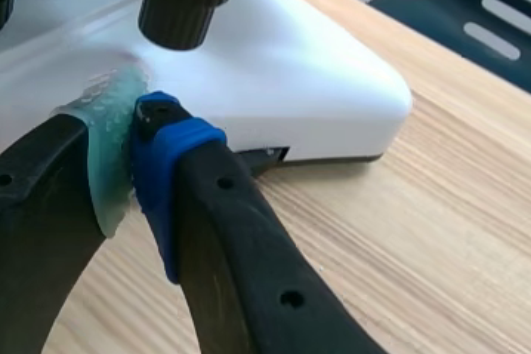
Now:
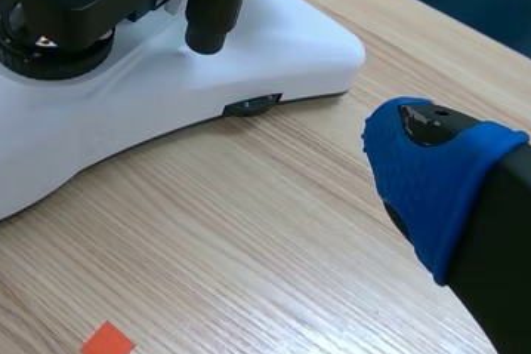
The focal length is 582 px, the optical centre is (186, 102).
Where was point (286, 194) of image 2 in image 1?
hidden
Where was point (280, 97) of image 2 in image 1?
[285, 153]
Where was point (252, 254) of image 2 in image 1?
out of view
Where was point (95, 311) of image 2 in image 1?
out of view
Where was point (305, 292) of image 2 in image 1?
out of view
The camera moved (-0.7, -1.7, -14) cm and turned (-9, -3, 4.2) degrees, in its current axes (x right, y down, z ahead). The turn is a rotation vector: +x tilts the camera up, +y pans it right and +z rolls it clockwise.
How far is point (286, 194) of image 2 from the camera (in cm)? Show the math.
Match in image 1: hidden, so can't triangulate
Depth by eye ≈ 35.5 cm
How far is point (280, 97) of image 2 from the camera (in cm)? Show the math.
Match in image 1: (285, 153)
Lens distortion: small
Corrected for the turn = (285, 153) rotated by (9, 3, -4.2) degrees = (317, 53)
Shift in y = 53 − 97 = -44 px
Pixels from centre = 53 − 102 = -49 px
Depth = (focal length × move down − pixels from centre × move ahead) / shift = (582 × (-1.7) − (-49) × (-14)) / (-44) = (-989.4 − 686) / (-44) = -1675.4 / (-44) = 38.1 cm
